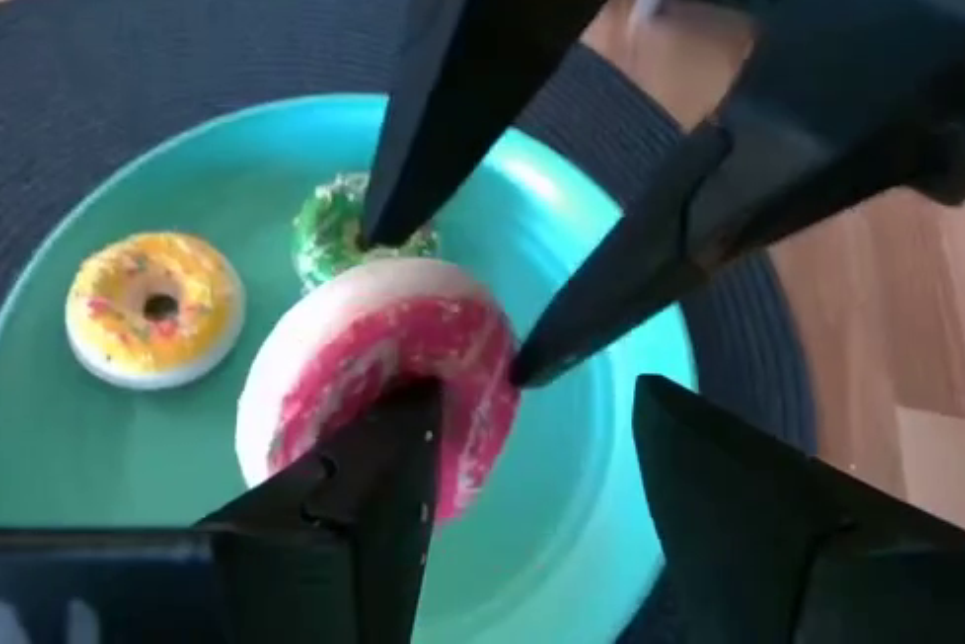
Towing the pink iced donut @ [399, 321] and the yellow donut @ [154, 315] away from the lens together, is the yellow donut @ [154, 315] the trailing one?
No.

In a depth map where nearer surfaces are rendered brighter, which of the yellow donut @ [154, 315] or the pink iced donut @ [399, 321] would appear darker?
The yellow donut.

Keeping the pink iced donut @ [399, 321] visible while masking the yellow donut @ [154, 315], from which side of the image should a card slide in: right or left?
Left.

Does the teal plate @ [97, 455] appear somewhere other than right of the photo's centre?
Yes.

In which direction, leftward or rightward from the camera, would a sideways sweep of the pink iced donut @ [399, 321] bring it into contact with the yellow donut @ [154, 315]?
Leftward.

